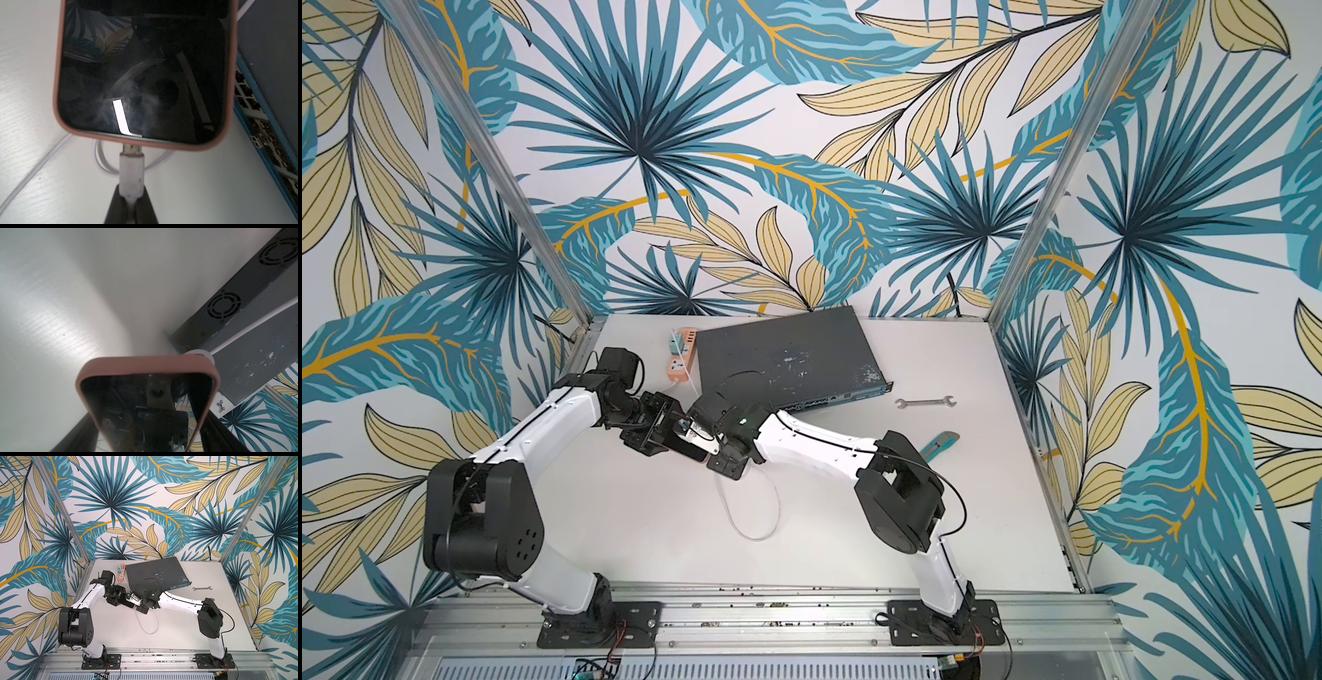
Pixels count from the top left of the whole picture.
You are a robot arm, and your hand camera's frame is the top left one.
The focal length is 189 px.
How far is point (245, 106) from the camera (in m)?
0.183
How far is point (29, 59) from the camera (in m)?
0.160
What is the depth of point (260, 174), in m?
0.205
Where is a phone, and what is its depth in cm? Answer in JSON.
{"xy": [144, 36], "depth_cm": 7.8}
